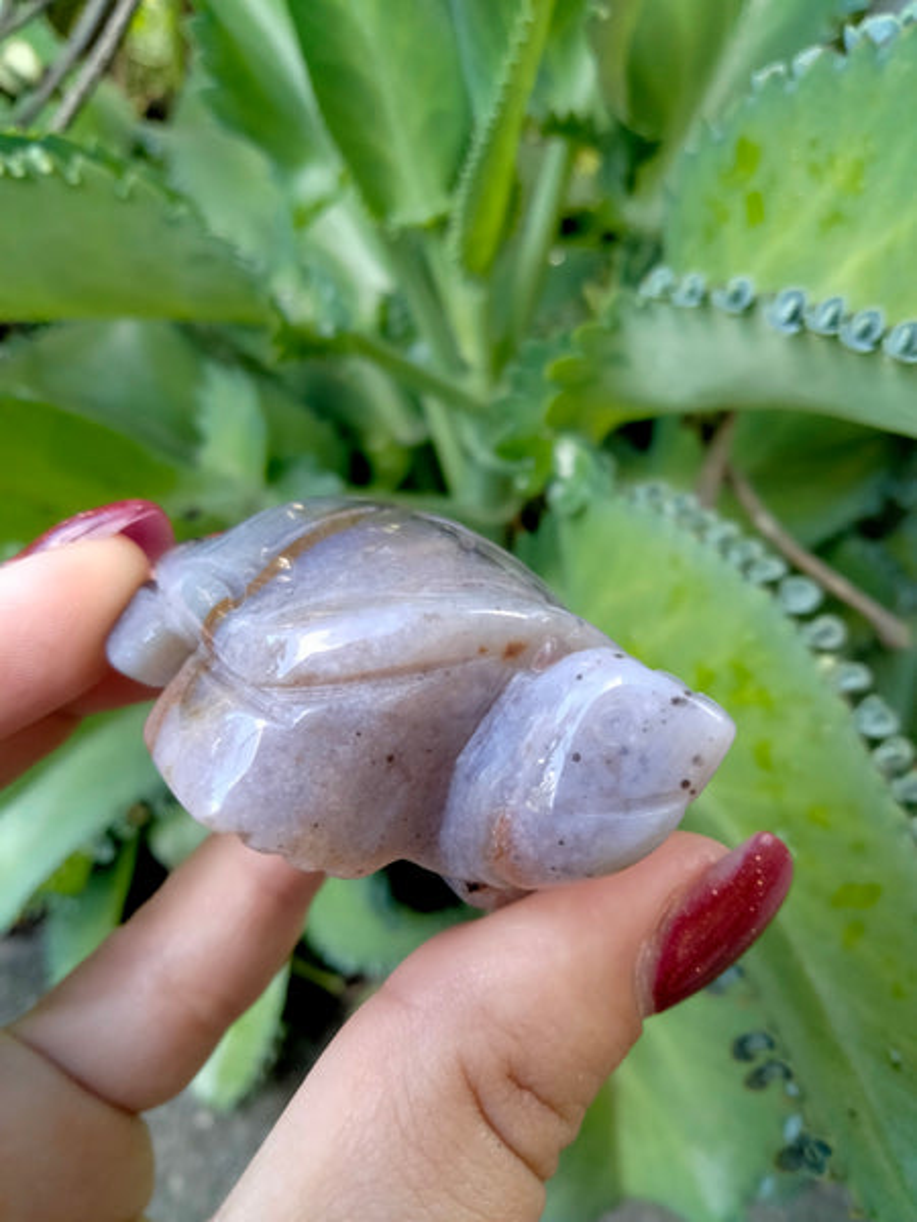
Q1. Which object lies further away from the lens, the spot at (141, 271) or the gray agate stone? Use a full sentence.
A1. Given the spot at (141, 271) and the gray agate stone, the farther one from the lens is the spot at (141, 271).

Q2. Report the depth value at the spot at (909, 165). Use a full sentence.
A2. The spot at (909, 165) sits 5.6 inches from the camera.

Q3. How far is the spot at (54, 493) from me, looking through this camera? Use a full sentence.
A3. The spot at (54, 493) sits 7.0 inches from the camera.

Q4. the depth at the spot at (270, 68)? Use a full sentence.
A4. The spot at (270, 68) has a depth from the camera of 7.1 inches.

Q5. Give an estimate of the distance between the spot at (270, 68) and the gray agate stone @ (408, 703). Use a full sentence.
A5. Measured in 3D, the distance from the spot at (270, 68) to the gray agate stone @ (408, 703) is 3.6 inches.

